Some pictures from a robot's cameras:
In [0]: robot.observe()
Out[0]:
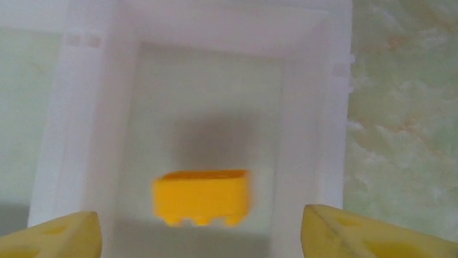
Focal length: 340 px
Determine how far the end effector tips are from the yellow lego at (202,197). approx. 7.9 centimetres
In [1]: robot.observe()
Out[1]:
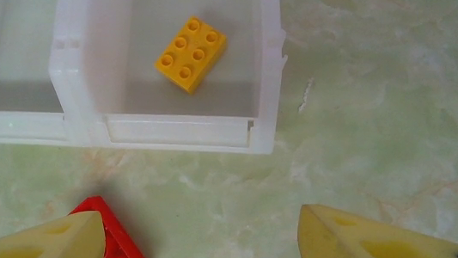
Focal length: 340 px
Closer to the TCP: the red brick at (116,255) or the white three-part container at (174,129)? the white three-part container
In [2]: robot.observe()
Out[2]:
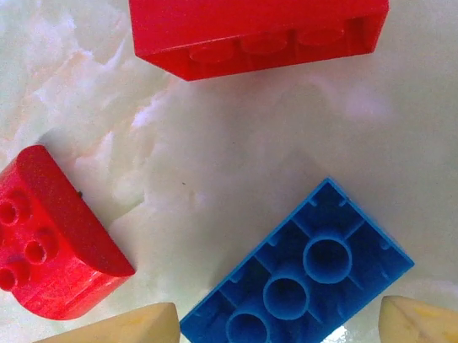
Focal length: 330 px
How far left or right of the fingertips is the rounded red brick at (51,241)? left by 7.6 centimetres
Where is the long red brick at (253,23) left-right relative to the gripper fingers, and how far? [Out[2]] left by 0.6 centimetres
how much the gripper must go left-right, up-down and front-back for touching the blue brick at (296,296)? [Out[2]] right by 0.5 centimetres, then up by 0.5 centimetres, then forward by 0.2 centimetres
